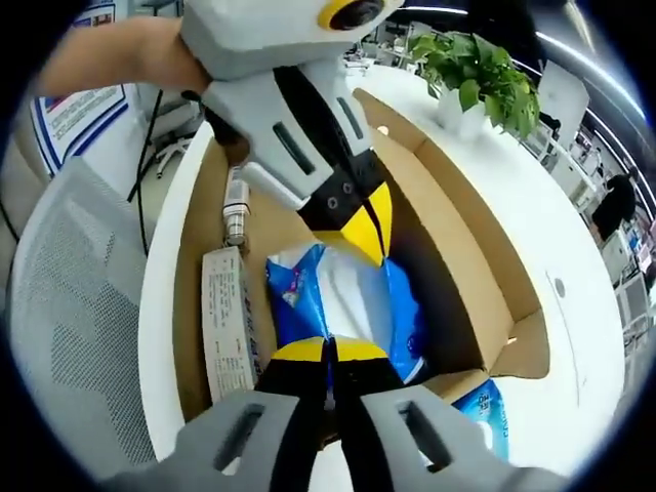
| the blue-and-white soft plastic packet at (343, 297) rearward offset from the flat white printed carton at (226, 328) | 0.032 m |
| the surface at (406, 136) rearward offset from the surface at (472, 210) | 0.056 m |
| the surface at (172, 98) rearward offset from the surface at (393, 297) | 1.055 m |
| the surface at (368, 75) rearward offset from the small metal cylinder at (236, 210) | 0.600 m |
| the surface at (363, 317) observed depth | 0.133 m |
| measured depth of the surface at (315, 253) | 0.151 m |
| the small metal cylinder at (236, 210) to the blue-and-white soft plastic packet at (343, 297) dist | 0.141 m |
